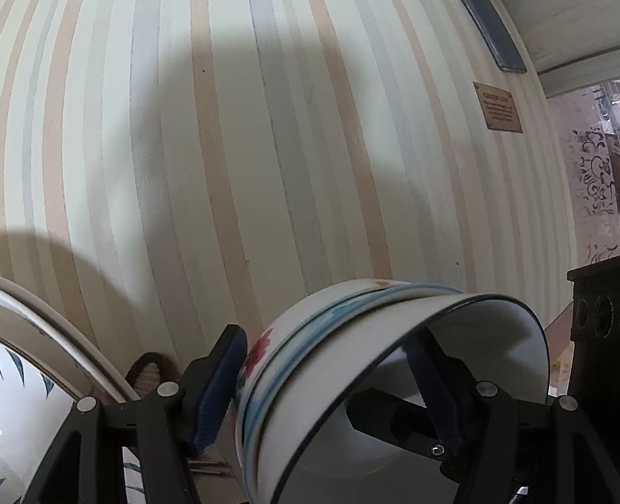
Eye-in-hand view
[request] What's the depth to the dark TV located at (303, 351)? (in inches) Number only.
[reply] No dark TV visible
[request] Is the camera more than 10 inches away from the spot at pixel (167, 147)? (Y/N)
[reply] N
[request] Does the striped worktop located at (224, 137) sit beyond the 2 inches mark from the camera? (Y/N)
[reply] Y
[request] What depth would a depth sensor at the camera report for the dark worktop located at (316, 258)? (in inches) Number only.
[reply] Can't see any dark worktop
